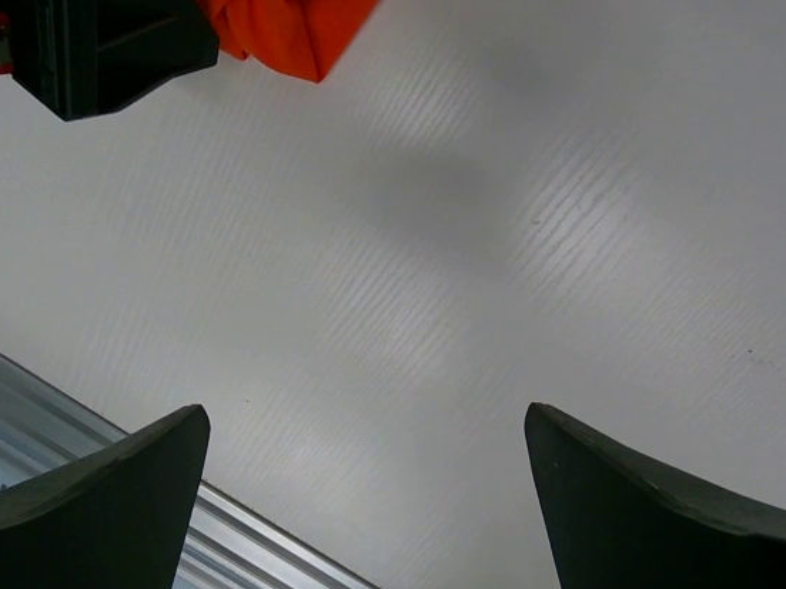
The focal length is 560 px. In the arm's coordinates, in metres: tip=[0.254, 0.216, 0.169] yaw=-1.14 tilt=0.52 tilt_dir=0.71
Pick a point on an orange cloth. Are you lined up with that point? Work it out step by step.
Orange cloth: pixel (300, 36)
Where the gripper would land: (415, 272)
Gap right in the image ~ -0.050 m
Gap up in the image ~ 0.109 m
Image right, in the arm's axes = (cos(yaw), sin(yaw)) = (cos(-1.14), sin(-1.14)) = (0.418, -0.909)
Image up, in the arm's axes = (-sin(yaw), cos(yaw)) = (0.909, 0.418)
Move = gap right * image right + gap up * image up = -0.050 * (0.418, -0.909) + 0.109 * (0.909, 0.418) = (0.078, 0.091) m
Target = tip + move = (0.254, 0.216) + (0.078, 0.091) = (0.332, 0.307) m
Length of the move = sqrt(0.078**2 + 0.091**2) = 0.120 m
Lined up (within 0.02 m)? 0.120 >= 0.02, so no
